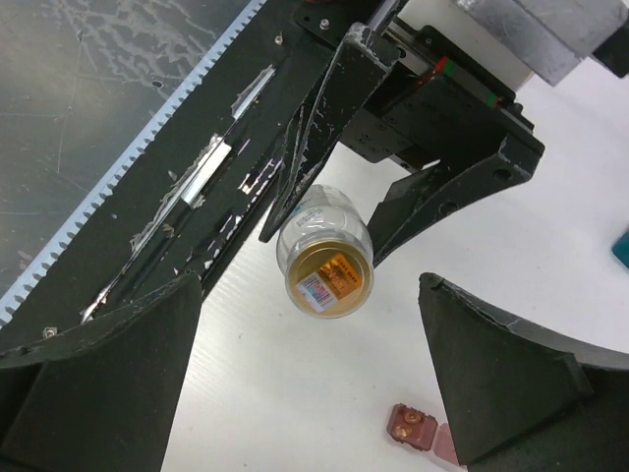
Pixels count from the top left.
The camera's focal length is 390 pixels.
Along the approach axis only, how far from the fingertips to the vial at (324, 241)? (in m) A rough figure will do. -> 0.02
